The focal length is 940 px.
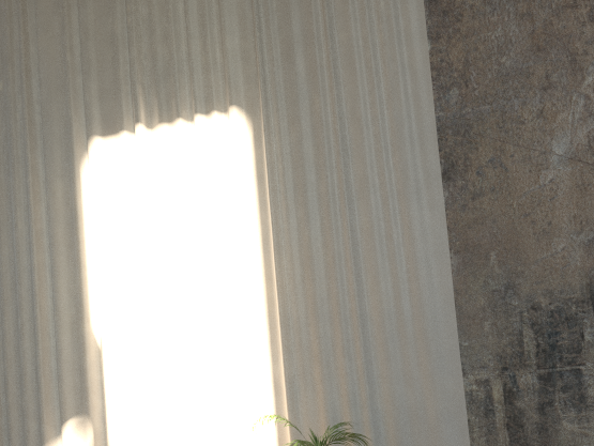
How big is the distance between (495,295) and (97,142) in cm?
432

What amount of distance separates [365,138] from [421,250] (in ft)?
3.85

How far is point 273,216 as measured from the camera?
891cm

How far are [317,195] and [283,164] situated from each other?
468 millimetres

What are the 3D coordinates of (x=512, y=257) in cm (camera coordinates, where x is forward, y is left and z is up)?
(833, -187, -31)

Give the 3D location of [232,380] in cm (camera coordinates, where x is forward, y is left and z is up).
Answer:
(885, 61, -150)

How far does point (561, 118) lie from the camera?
330 inches

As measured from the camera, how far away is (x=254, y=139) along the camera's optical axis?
30.3 ft

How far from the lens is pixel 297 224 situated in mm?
8922

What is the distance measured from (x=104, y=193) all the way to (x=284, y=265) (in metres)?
2.14

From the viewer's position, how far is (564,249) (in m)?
8.18

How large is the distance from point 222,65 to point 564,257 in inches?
149

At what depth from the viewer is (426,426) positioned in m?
8.19

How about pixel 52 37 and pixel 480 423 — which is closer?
pixel 480 423

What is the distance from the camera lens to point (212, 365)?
9.02 m

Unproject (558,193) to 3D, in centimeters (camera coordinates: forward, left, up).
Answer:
(829, -224, 24)

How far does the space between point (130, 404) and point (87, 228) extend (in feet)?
6.24

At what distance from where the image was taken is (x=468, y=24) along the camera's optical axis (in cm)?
882

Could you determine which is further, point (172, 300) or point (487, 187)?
point (172, 300)

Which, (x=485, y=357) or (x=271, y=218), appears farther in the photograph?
(x=271, y=218)

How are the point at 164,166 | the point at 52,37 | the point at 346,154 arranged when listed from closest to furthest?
the point at 346,154
the point at 164,166
the point at 52,37

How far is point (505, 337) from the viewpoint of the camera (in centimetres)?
823

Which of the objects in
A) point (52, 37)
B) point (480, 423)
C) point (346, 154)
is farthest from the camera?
point (52, 37)
